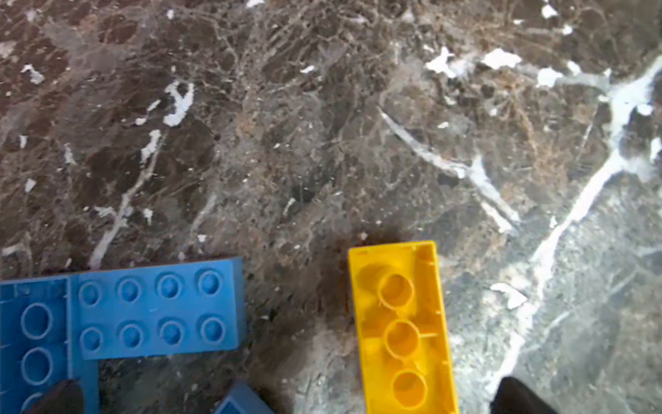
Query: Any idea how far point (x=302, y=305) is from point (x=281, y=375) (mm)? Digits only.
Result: 28
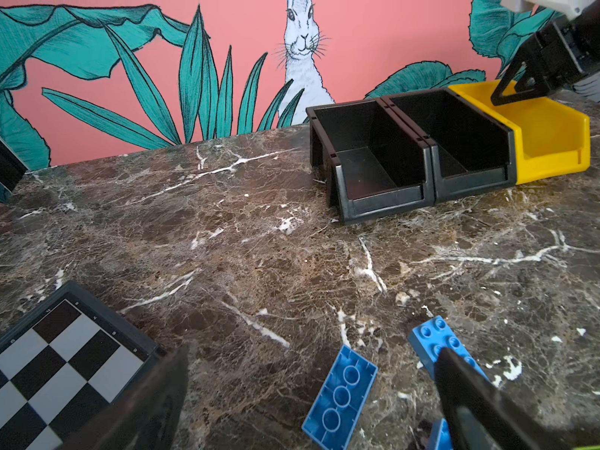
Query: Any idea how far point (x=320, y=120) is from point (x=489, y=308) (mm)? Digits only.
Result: 308
